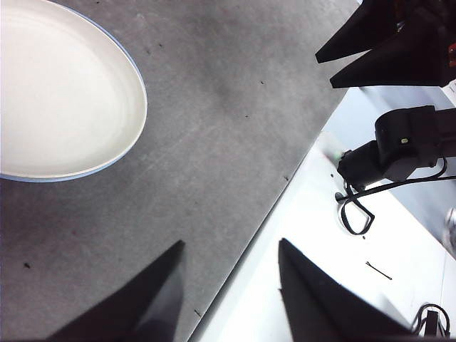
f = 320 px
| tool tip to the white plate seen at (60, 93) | 275 millimeters |
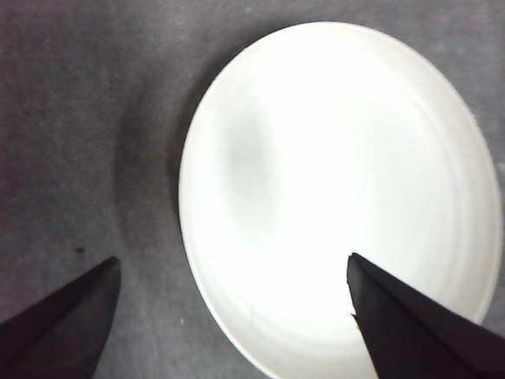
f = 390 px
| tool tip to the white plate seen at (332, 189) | 130 millimeters |
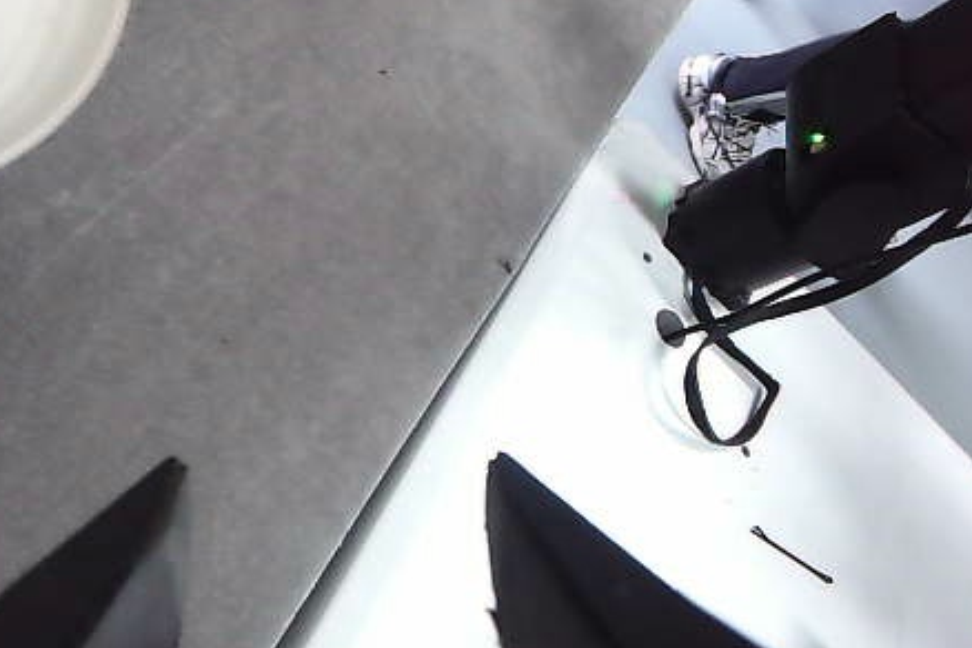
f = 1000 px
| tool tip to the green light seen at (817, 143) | 425 millimeters |
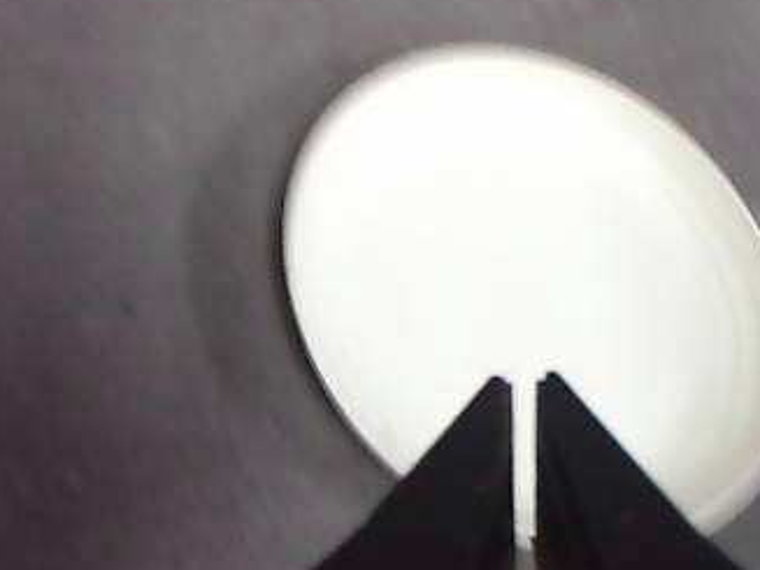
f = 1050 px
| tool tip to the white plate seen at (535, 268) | 287 millimeters |
